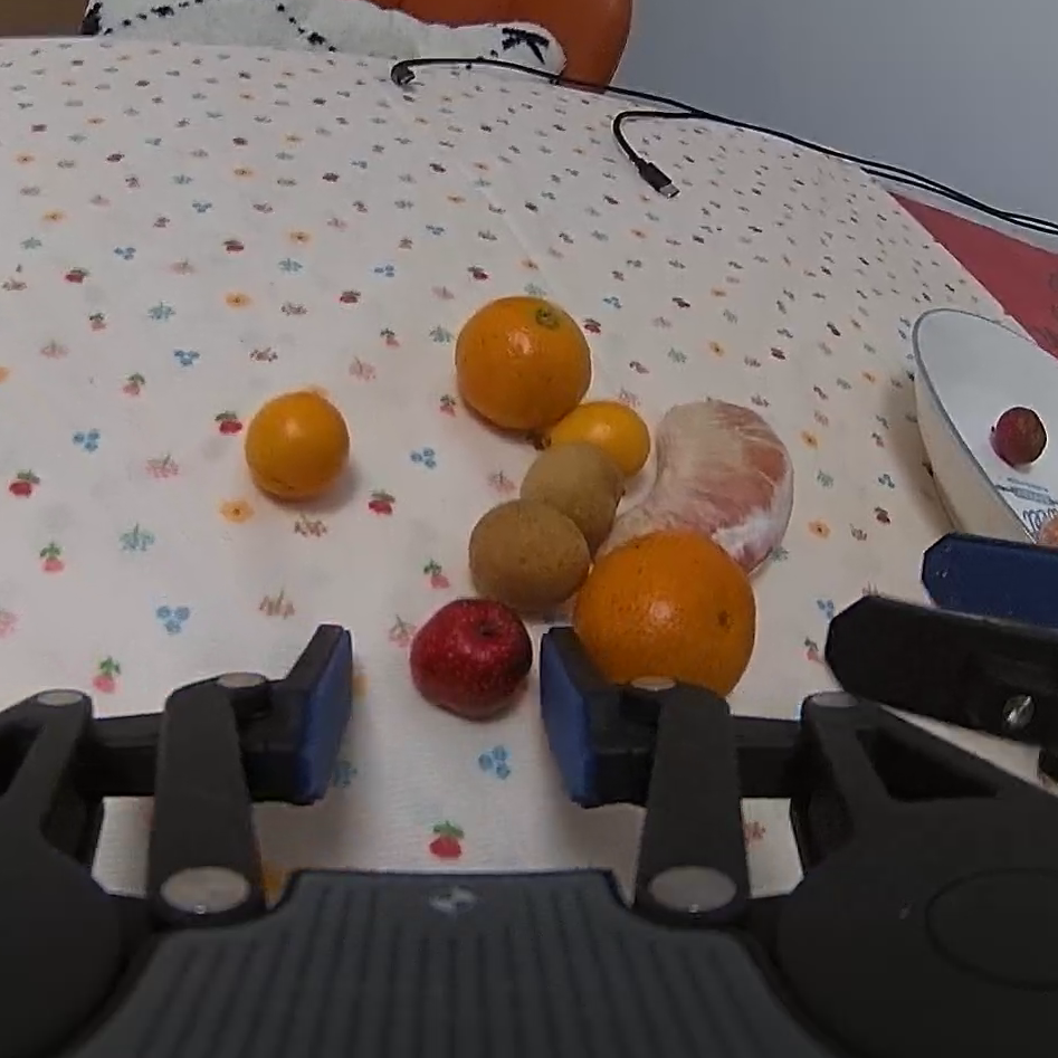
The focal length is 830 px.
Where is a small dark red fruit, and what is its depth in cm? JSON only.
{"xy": [1019, 437], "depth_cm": 30.3}
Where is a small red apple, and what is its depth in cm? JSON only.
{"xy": [473, 649], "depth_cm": 16.1}
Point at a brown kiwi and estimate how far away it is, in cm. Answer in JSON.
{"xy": [579, 483], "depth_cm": 20.0}
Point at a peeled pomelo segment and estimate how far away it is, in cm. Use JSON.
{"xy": [722, 483], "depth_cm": 22.2}
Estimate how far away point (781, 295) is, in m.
0.366
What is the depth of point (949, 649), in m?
0.119
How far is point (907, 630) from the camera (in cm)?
12.6
